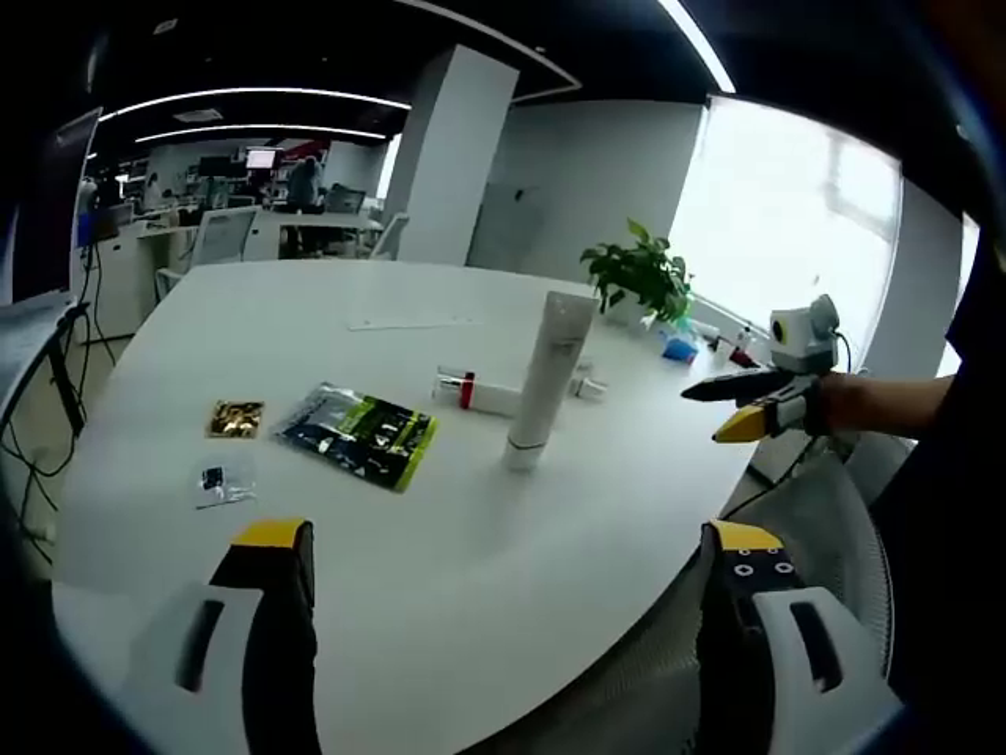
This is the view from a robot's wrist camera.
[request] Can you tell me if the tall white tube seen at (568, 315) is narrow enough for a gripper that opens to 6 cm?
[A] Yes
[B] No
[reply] A
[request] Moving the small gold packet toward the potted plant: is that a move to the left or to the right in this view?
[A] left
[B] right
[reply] B
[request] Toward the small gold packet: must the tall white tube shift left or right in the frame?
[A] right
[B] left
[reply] B
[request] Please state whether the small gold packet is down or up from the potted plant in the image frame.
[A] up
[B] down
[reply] B
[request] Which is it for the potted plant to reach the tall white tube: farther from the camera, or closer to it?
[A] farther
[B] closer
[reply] B
